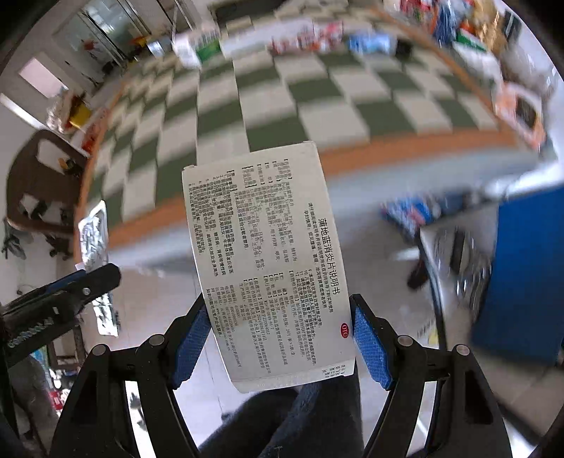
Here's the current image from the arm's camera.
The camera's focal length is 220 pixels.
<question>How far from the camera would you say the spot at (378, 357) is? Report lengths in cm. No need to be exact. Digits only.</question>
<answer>7</answer>
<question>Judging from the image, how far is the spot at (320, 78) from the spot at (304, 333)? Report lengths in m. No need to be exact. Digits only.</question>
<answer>0.34</answer>
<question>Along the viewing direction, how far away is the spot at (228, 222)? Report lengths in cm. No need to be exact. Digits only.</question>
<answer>10</answer>
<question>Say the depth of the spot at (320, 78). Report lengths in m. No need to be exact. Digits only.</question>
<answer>0.27</answer>
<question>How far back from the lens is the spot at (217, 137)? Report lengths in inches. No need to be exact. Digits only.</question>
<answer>11</answer>
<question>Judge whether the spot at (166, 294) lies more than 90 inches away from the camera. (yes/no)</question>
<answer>no</answer>
